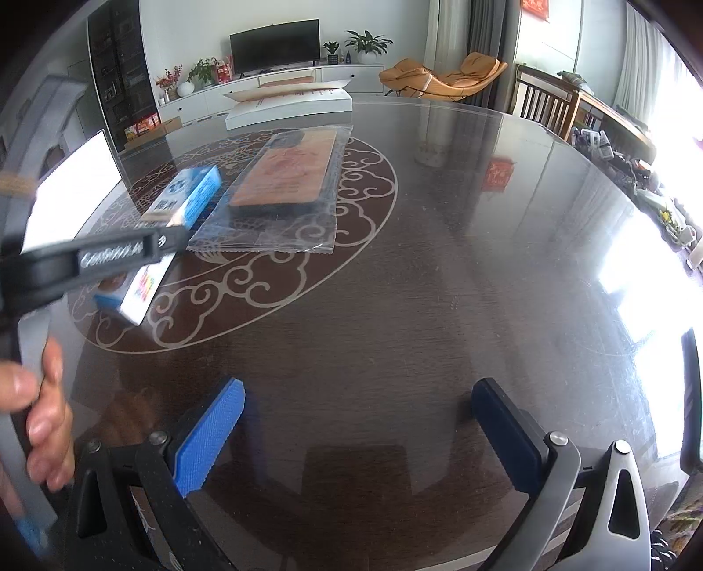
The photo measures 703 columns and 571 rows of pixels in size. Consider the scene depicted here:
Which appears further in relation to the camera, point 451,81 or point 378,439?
point 451,81

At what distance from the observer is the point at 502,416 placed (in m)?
0.080

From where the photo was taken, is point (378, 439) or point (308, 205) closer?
point (378, 439)

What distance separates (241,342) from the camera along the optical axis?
128mm

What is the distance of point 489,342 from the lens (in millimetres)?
127

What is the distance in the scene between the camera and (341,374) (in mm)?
120

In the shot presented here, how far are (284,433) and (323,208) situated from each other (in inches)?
6.00

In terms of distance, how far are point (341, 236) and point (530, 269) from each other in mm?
132

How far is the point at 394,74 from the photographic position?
4.754 ft

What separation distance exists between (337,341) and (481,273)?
0.319 ft

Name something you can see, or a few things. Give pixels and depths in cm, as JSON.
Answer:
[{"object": "box", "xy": [182, 200], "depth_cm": 16.4}]

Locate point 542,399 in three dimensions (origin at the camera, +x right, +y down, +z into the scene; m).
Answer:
(0.096, 0.050, 0.107)

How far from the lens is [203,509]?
0.256 feet

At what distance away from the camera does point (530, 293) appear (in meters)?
0.145

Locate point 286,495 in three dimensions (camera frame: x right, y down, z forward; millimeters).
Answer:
(-28, 80, 87)

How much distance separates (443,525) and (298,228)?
0.622 ft

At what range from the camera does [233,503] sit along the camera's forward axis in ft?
0.271

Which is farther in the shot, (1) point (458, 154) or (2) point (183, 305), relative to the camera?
(1) point (458, 154)
